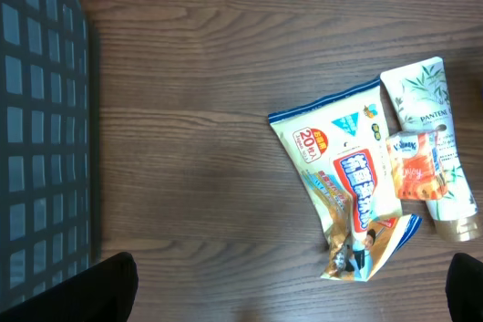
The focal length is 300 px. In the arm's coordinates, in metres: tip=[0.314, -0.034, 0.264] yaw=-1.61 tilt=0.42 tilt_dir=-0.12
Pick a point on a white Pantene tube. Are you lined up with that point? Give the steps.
White Pantene tube: pixel (416, 82)
Where the gripper would land: (277, 184)
Error right in the picture ≈ 0.160 m
Error up in the picture ≈ 0.122 m
Picture right, in the arm's axes = (cos(yaw), sin(yaw)) = (cos(-1.61), sin(-1.61)) = (-0.039, -0.999)
Picture up, in the arm's axes = (-sin(yaw), cos(yaw)) = (0.999, -0.039)
Move = error right × picture right + error up × picture up = 0.160 × (-0.039, -0.999) + 0.122 × (0.999, -0.039) = (0.116, -0.165) m
Target = tip + move = (0.314, -0.034) + (0.116, -0.165) = (0.430, -0.199) m
Length of the move = √(0.116² + (-0.165)²) = 0.202 m
Lined up (within 0.02 m)? 0.202 ≥ 0.02, so no
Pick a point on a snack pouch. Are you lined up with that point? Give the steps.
Snack pouch: pixel (333, 130)
Where the gripper would land: (277, 184)
Error right in the picture ≈ 0.061 m
Error up in the picture ≈ 0.063 m
Picture right, in the arm's axes = (cos(yaw), sin(yaw)) = (cos(-1.61), sin(-1.61)) = (-0.039, -0.999)
Picture up, in the arm's axes = (-sin(yaw), cos(yaw)) = (0.999, -0.039)
Move = error right × picture right + error up × picture up = 0.061 × (-0.039, -0.999) + 0.063 × (0.999, -0.039) = (0.061, -0.063) m
Target = tip + move = (0.314, -0.034) + (0.061, -0.063) = (0.375, -0.097) m
Length of the move = √(0.061² + (-0.063)²) = 0.088 m
Lined up (within 0.02 m)? 0.088 ≥ 0.02, so no
